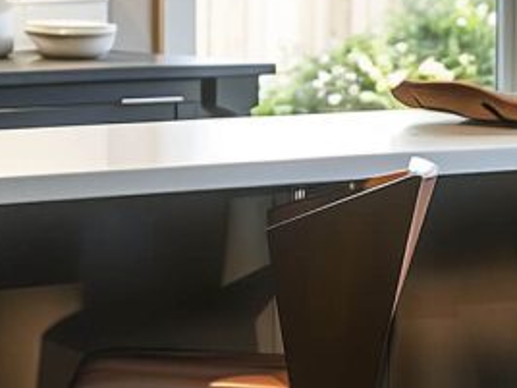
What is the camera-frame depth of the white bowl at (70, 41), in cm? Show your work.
Opposite edges: (27, 39), (115, 39)
Physical size parallel to the image plane ≈ 19.1 cm
Size in the image = 115 - 27 = 88 px
Focal length ≈ 2610 px
Depth = focal length × physical size / size in the image = 2610 × 19.1 / 88 = 566.5 cm
